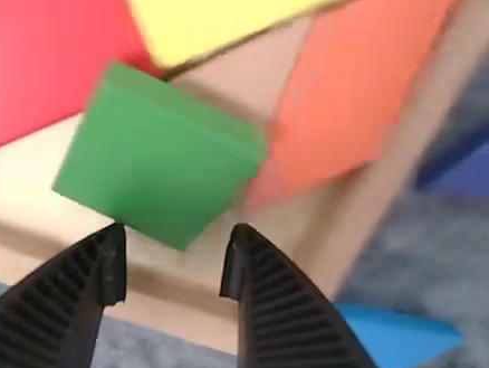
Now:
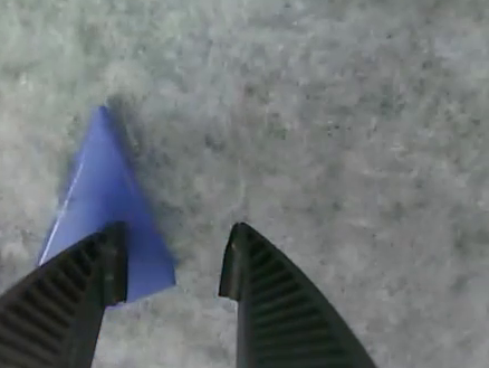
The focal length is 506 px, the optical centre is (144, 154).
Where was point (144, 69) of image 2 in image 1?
out of view
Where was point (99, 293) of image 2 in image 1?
on the gripper
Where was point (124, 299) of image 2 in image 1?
on the gripper
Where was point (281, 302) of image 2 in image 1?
on the gripper
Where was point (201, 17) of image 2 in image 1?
out of view
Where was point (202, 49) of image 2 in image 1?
out of view
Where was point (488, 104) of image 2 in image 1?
out of view
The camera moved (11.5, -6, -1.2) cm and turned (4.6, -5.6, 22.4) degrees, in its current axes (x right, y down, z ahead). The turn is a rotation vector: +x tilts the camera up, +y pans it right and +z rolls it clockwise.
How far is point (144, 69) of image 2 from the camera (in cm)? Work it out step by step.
Same point in image 1: out of view, so can't triangulate
Depth ≈ 12.1 cm
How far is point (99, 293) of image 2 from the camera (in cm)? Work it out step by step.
Same point in image 1: it moves with the camera, so can't triangulate
Depth ≈ 10.9 cm
